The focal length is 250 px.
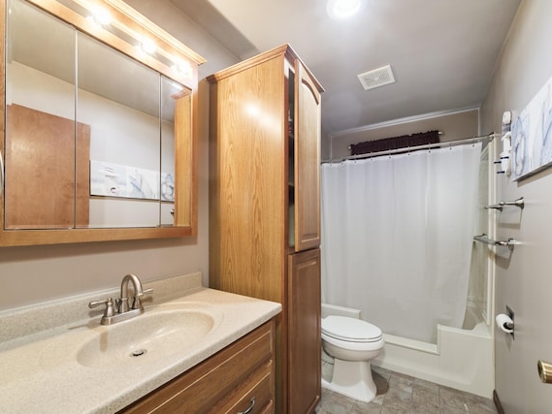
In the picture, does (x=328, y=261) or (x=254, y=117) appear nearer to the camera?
(x=254, y=117)

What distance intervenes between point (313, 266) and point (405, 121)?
7.42 ft

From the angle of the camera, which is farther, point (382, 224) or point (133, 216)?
point (382, 224)

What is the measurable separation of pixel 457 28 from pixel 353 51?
59cm

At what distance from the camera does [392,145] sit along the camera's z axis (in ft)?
9.29

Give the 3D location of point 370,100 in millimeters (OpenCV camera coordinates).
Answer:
(906, -1029, 2367)

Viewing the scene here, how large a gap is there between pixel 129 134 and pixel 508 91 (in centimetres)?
218

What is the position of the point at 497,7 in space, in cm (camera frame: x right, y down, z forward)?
(118, -107, 131)

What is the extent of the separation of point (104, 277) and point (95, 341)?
269 millimetres

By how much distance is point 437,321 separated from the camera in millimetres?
2127

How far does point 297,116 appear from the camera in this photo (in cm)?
129

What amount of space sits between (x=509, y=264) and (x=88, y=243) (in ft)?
7.23

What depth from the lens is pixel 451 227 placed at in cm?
208

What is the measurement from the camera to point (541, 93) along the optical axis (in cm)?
101

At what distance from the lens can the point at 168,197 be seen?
1.28 m

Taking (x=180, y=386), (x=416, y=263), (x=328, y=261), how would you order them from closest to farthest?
(x=180, y=386)
(x=416, y=263)
(x=328, y=261)

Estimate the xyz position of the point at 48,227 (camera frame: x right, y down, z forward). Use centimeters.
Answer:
(-81, 7, 88)

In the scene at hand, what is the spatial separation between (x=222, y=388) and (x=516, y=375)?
1.57 meters

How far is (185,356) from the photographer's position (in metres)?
0.71

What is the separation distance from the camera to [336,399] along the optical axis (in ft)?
5.78

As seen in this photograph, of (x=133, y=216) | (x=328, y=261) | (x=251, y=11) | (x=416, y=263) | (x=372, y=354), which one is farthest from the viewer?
(x=328, y=261)

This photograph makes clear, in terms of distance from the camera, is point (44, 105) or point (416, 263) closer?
point (44, 105)

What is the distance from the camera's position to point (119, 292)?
1065 millimetres
